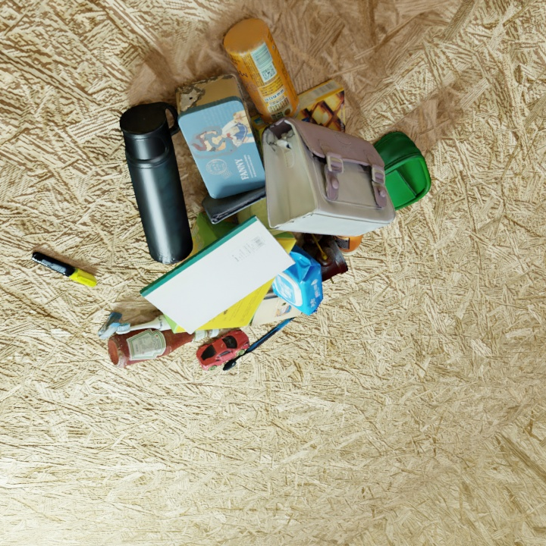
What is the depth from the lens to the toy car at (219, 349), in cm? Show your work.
Opposite edges: (198, 362), (247, 336)
True size across the view ~ 10.6 cm
Size in pixels = sqrt((247 - 198)**2 + (362 - 336)**2) = 55 px
Focal length ~ 700 px
Depth = focal length * true size / size in pixels = 700 * 10.6 / 55 = 134.9 cm
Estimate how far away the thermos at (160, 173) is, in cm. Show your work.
Opposite edges: (146, 103), (166, 264)
True size across the view ~ 22.2 cm
Size in pixels = sqrt((166 - 146)**2 + (264 - 103)**2) = 162 px
Depth = focal length * true size / size in pixels = 700 * 22.2 / 162 = 95.9 cm
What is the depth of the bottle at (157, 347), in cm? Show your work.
Opposite edges: (108, 352), (221, 330)
True size across the view ~ 20.2 cm
Size in pixels = sqrt((221 - 108)**2 + (352 - 330)**2) = 115 px
Depth = focal length * true size / size in pixels = 700 * 20.2 / 115 = 123.0 cm
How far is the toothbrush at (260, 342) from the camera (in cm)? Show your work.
Opposite edges: (223, 370), (292, 318)
True size across the view ~ 17.6 cm
Size in pixels = sqrt((292 - 223)**2 + (370 - 318)**2) = 86 px
Depth = focal length * true size / size in pixels = 700 * 17.6 / 86 = 143.3 cm
